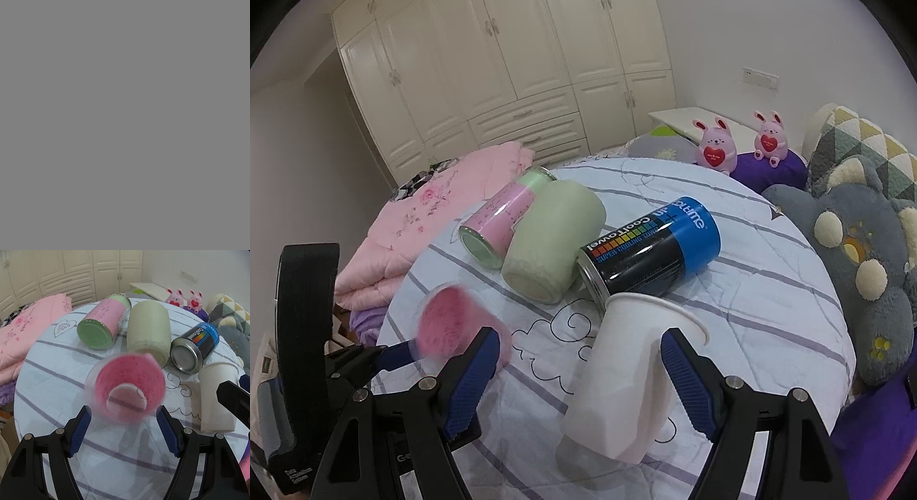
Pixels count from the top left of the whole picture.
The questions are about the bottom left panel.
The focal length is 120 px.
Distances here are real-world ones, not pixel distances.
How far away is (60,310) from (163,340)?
891mm

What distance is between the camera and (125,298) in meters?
0.22

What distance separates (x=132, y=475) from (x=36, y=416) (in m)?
0.16

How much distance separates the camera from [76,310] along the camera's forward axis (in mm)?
296

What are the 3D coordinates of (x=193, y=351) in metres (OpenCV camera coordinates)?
(0.096, -0.033, 0.144)

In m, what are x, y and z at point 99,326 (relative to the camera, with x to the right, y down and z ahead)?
(-0.038, -0.072, 0.163)

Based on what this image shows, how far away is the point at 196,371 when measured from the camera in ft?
0.53

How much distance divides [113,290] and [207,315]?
4.913ft

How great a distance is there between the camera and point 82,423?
3.50 inches

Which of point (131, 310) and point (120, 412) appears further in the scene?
point (131, 310)

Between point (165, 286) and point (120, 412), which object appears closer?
point (120, 412)

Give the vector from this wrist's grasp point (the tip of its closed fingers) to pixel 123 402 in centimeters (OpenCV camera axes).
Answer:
(0.0, 0.0, 2.7)

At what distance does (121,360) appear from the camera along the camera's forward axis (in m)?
0.11

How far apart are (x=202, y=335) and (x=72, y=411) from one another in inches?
8.89

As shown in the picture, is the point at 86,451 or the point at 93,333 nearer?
the point at 86,451

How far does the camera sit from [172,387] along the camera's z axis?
0.559ft

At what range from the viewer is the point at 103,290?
1.47m

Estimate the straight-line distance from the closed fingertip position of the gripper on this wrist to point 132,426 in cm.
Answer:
3.2

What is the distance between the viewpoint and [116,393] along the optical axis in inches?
6.46

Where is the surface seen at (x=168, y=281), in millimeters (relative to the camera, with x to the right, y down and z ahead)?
(569, -1202, 1089)

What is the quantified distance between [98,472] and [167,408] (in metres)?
0.12

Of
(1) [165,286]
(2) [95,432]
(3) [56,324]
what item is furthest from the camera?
(1) [165,286]

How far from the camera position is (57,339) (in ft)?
0.73

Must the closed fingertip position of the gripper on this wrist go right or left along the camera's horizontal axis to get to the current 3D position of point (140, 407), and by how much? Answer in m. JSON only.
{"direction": "right", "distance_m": 0.023}

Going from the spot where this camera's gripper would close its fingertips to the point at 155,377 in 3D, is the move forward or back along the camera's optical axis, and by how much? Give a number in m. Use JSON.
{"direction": "back", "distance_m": 0.025}

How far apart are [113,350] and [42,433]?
17.9 centimetres

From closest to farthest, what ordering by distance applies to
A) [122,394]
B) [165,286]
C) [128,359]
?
1. [128,359]
2. [122,394]
3. [165,286]
